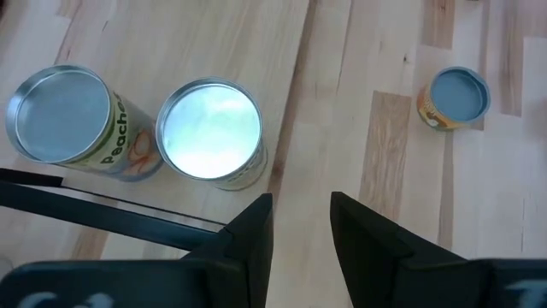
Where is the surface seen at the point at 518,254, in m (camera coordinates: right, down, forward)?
(0.260, 0.105, 0.294)

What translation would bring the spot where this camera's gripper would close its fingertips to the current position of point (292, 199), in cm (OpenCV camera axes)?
(0.8, 2.8, 19.8)

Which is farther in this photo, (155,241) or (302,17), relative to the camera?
(302,17)

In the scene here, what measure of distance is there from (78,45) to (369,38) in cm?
37.0

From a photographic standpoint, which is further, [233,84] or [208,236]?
[233,84]

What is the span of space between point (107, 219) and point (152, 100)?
18.6 cm

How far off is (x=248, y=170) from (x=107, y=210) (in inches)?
3.51

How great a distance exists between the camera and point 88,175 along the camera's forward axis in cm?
26.8

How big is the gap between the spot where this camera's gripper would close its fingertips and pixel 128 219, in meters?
0.083

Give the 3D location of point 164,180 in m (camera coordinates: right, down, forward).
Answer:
(-0.108, 0.022, 0.267)

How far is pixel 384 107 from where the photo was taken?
1.081 feet

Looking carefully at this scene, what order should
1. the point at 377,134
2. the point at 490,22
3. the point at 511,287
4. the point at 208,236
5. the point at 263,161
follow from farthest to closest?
the point at 490,22 → the point at 377,134 → the point at 263,161 → the point at 208,236 → the point at 511,287

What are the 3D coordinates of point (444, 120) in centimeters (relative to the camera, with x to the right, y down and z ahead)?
(18.3, -4.0, 29.8)

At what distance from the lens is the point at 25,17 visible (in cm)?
35.7

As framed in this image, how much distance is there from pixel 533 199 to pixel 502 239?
2.33 inches

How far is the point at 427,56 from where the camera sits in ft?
1.127

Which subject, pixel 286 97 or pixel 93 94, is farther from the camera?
pixel 286 97

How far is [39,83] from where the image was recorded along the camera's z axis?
0.185 meters

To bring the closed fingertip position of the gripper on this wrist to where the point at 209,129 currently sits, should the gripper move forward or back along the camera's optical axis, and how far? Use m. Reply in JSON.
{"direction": "forward", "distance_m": 0.069}

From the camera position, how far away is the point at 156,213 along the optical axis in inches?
10.51

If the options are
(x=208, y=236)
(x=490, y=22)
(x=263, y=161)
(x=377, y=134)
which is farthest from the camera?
(x=490, y=22)

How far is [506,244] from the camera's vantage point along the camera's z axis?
0.296 m

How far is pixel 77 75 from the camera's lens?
185 mm

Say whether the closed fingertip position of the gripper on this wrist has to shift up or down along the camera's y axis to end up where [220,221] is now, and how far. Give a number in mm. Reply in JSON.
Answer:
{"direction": "down", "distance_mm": 41}

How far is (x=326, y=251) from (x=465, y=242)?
0.497ft

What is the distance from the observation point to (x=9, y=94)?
1.095ft

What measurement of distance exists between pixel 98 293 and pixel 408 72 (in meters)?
0.377
